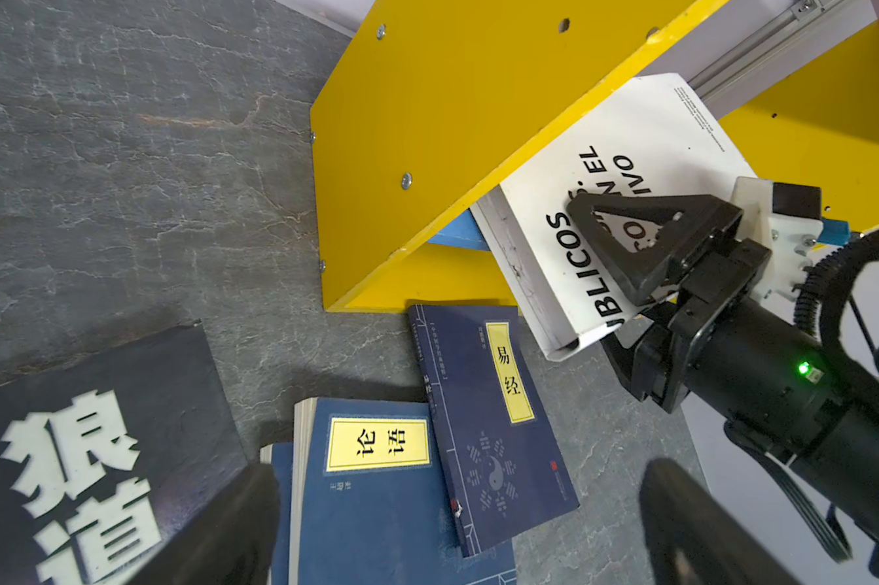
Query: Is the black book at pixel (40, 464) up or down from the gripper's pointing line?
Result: Down.
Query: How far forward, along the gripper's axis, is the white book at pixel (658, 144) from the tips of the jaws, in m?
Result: About 0.266 m.
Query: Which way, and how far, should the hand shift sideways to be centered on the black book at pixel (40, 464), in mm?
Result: Left by 205 mm.
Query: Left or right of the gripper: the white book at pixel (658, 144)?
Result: Right.
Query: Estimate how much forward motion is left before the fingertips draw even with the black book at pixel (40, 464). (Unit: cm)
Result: About 9.1 cm.
